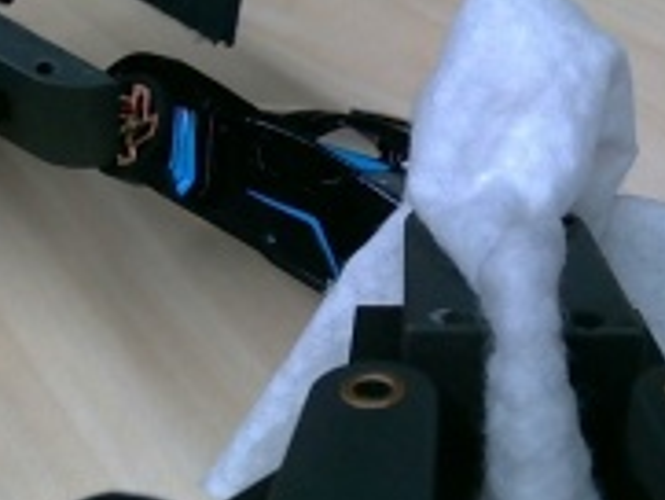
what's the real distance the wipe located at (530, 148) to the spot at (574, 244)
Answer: Around 0.6 in
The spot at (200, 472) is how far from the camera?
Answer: Around 7.1 in
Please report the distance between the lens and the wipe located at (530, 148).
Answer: Around 3.9 in
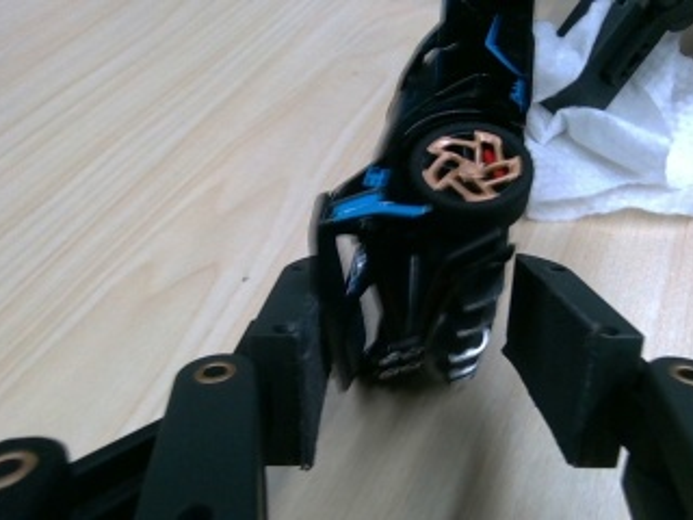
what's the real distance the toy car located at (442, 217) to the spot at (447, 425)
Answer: Around 2.6 in
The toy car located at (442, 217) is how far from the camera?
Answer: Around 2.9 in
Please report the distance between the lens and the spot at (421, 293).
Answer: Around 3.3 in
